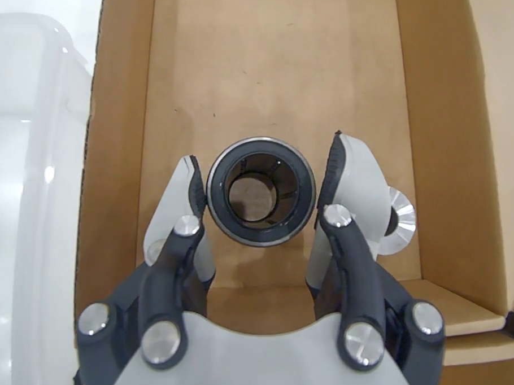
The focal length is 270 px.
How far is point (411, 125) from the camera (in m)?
0.210
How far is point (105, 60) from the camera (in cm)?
14.2
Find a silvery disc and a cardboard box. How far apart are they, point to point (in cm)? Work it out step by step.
Silvery disc: at (401, 219), depth ≈ 14.8 cm
Cardboard box: at (274, 10), depth ≈ 21.7 cm
Offset in the image plane ≈ 17.0 cm
Depth offset = 21.7 − 14.8 = 6.9 cm
Total distance = √(offset in the image plane² + depth offset²) = √(17.0² + 6.9²) = 18.3 cm
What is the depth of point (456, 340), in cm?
12.9
